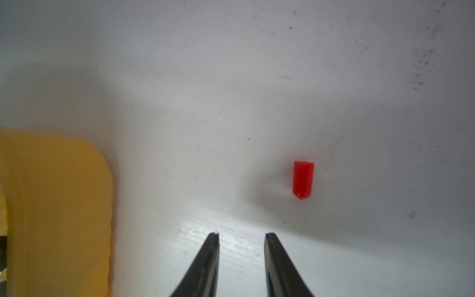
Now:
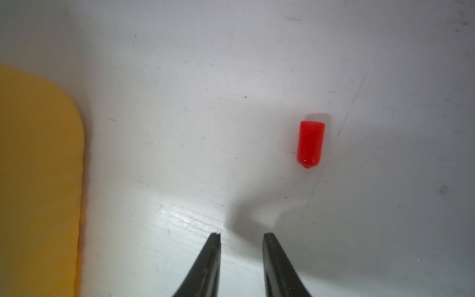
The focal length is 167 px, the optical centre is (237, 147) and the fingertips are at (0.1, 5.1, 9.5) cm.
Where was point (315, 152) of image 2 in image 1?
[307, 186]
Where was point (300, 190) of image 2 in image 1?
[296, 217]
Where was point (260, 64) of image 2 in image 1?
[260, 113]
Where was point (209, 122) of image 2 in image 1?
[219, 160]
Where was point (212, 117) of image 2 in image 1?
[221, 155]
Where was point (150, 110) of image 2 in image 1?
[168, 149]
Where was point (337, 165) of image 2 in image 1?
[325, 196]
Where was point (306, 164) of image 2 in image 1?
[300, 196]
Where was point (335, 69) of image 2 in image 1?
[321, 118]
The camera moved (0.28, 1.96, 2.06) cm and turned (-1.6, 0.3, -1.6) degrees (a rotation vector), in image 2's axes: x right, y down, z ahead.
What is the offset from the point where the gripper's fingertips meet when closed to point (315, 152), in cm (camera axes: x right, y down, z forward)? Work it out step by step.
Match in image 1: (307, 186)
Lens distortion: small, but non-square pixels can throw off triangulation
Depth ~ 8.9 cm
Right of the camera = (x - centre x) * depth / focal length = (315 - 237) * 8.9 / 167 = 4.2 cm
Down from the camera = (y - centre y) * depth / focal length = (152 - 147) * 8.9 / 167 = 0.3 cm
Offset = (right, down, depth) - fingertips = (4.2, 0.3, 8.9) - (0.1, 5.1, 9.5) = (4.1, -4.8, -0.6) cm
Between the fingers? no
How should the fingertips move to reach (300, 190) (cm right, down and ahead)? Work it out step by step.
Match in image 1: (296, 217)
Lens distortion: small, but non-square pixels can throw off triangulation
Depth ~ 9.9 cm
Right of the camera ~ 3.7 cm
Down from the camera ~ 2.4 cm
Offset = (right, down, depth) - fingertips = (3.7, 2.4, 9.9) - (0.1, 5.1, 9.5) = (3.6, -2.7, 0.4) cm
Between the fingers? no
